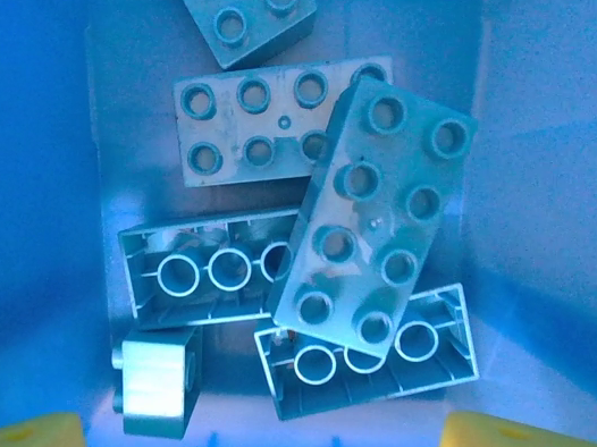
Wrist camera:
Which sideways direction, as seen in the image, moves the gripper toward the bigger blue brick at <380, 187>?
right

Imagine someone sliding the studs-up blue brick at <251, 125> over to the bigger blue brick at <380, 187>. Right or left, in the image?
right

